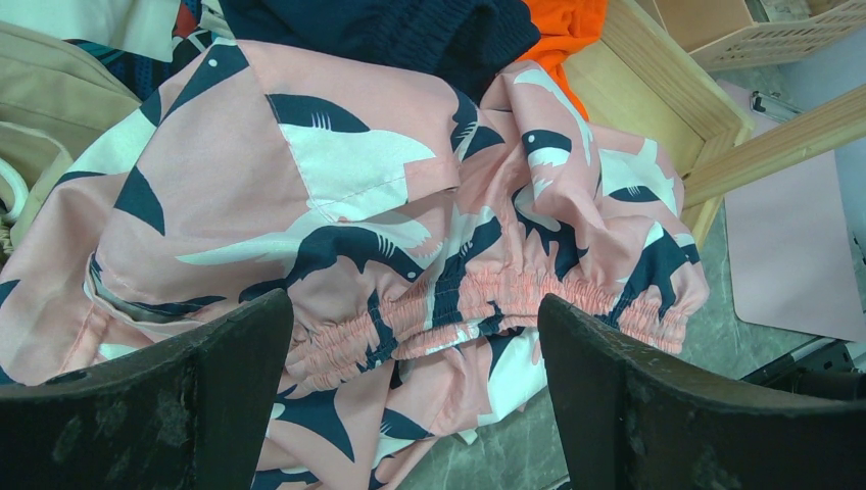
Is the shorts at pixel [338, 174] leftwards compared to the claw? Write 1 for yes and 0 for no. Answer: 1
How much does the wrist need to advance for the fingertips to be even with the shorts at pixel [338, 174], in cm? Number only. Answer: 8
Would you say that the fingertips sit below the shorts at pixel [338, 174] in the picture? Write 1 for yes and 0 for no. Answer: 1
